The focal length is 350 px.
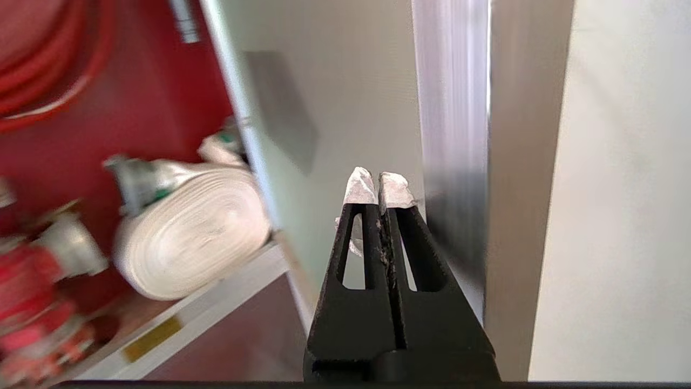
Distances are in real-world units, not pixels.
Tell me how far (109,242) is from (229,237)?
0.203 meters

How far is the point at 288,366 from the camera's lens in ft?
2.689

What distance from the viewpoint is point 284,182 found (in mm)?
591

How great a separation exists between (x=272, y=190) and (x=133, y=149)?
249 millimetres

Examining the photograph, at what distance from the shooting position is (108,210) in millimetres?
600

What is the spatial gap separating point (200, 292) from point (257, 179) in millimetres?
225

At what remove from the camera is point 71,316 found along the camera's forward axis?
52.9cm

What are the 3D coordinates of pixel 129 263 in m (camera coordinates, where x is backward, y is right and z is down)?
(-0.551, -0.344, 0.109)

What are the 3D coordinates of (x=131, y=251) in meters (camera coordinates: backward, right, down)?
(-0.551, -0.341, 0.089)

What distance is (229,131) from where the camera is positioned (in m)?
0.675

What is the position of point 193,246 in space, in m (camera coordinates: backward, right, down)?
(-0.618, -0.270, 0.091)

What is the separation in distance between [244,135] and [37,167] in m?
0.311

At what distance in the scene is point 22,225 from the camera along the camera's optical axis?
51.0 cm

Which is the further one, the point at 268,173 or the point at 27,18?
the point at 268,173

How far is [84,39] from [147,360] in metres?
0.488

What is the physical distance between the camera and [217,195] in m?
0.635

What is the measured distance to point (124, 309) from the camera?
0.604 m

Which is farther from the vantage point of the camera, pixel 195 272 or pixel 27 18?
pixel 195 272

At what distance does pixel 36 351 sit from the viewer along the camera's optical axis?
492mm

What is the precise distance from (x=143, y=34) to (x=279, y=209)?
36.5 cm

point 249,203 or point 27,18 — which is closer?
point 27,18
